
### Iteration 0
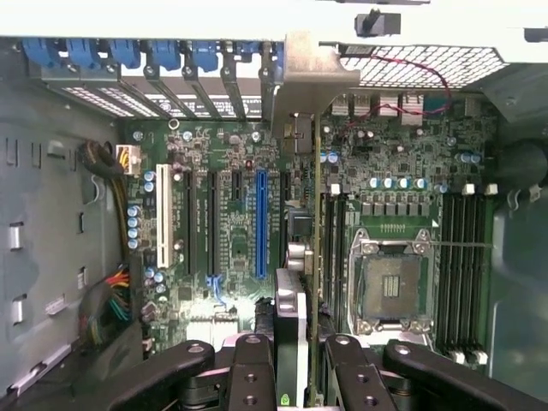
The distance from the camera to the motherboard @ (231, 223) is 29.1 centimeters.
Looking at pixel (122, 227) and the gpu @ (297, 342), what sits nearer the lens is the gpu @ (297, 342).

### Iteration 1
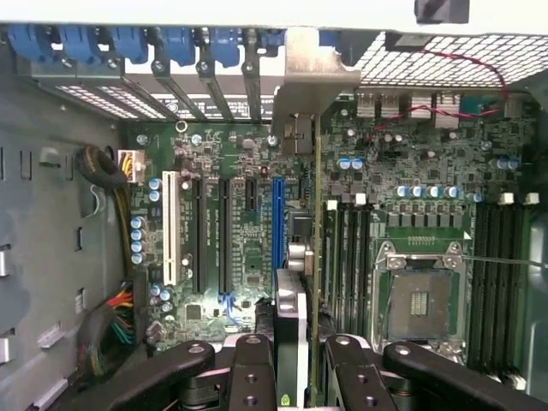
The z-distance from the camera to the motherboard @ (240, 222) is 26.4 centimeters.
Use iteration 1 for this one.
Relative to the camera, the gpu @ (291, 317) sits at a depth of 12.2 centimeters.
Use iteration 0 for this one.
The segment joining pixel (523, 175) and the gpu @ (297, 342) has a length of 24.7 centimeters.
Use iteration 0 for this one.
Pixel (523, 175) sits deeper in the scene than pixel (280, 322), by 14.0 centimeters.
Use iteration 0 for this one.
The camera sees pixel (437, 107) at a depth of 28.3 centimeters.
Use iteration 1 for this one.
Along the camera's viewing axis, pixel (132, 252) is 25.9 centimeters out.
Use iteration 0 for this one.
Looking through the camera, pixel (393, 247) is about 29.5 centimeters away.
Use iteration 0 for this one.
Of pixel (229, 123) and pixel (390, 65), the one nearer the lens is pixel (390, 65).
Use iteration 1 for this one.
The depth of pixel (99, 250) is 22.9 centimeters.
